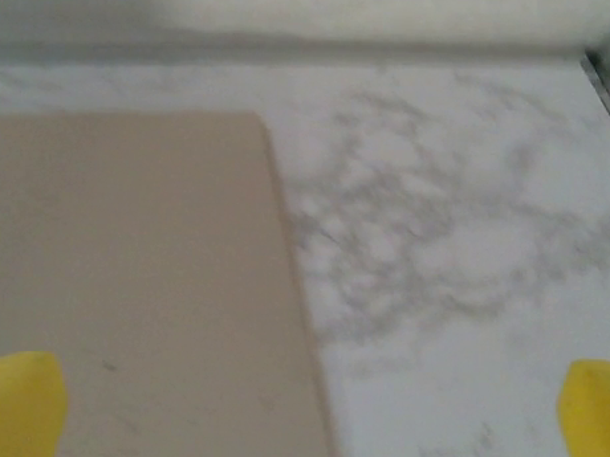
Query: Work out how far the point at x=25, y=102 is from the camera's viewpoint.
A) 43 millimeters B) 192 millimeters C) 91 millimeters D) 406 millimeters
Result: D
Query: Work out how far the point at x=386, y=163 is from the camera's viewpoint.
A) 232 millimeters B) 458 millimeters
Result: B
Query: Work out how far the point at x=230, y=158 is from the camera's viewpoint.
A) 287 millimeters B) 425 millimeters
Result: B
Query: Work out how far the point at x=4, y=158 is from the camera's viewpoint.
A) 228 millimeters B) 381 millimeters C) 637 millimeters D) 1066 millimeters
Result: B
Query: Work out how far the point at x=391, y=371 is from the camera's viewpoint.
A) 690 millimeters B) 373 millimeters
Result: B
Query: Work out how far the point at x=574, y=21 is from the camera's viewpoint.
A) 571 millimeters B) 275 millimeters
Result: A
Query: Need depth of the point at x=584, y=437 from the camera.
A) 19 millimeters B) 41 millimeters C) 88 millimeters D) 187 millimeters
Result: C
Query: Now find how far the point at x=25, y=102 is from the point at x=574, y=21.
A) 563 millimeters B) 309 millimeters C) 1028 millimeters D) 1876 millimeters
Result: A
